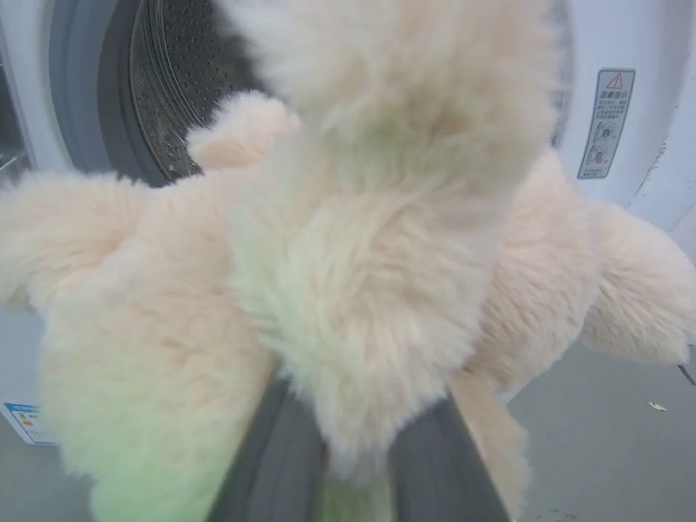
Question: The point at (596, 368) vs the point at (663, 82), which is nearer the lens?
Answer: the point at (663, 82)

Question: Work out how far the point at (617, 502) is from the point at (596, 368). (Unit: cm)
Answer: approx. 33.0cm

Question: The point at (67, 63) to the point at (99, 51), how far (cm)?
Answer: approx. 2.3cm

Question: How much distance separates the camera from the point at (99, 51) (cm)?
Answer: approx. 22.3cm

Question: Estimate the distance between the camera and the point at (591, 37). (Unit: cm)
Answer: approx. 22.0cm

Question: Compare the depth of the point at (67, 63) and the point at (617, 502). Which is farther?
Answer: the point at (617, 502)

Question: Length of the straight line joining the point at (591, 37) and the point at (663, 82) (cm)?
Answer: approx. 6.3cm

